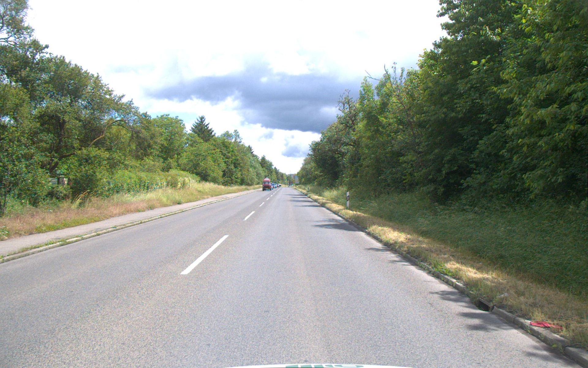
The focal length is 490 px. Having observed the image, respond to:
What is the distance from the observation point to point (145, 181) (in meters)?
40.4

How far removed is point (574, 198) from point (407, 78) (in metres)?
11.4

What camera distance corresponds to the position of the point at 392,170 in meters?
31.0

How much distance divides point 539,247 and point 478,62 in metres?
9.49

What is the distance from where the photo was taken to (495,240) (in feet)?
34.6

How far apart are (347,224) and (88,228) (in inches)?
376

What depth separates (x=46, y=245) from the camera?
1300 cm

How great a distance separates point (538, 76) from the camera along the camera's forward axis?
14156mm

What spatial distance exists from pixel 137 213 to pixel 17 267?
53.7ft

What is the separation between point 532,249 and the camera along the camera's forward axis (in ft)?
29.9

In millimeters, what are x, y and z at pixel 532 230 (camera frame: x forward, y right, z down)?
(11673, 5519, 1120)

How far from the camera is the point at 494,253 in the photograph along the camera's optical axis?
10159mm

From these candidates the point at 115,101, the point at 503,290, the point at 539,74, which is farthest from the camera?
the point at 115,101

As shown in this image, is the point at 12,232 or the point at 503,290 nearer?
the point at 503,290

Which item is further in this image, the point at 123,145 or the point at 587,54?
the point at 123,145

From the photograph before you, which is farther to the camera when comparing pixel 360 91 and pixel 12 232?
pixel 360 91

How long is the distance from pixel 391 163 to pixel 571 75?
19.8 metres

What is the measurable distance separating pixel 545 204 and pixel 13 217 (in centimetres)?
1632

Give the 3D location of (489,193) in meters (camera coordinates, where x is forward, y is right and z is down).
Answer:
(16.92, 6.52, 0.42)

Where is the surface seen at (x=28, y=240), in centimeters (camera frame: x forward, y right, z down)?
(1409, -769, 163)

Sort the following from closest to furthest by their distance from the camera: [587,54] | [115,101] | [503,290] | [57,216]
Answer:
[503,290] < [587,54] < [57,216] < [115,101]

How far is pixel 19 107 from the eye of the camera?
22277 mm

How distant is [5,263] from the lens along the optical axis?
34.4 ft
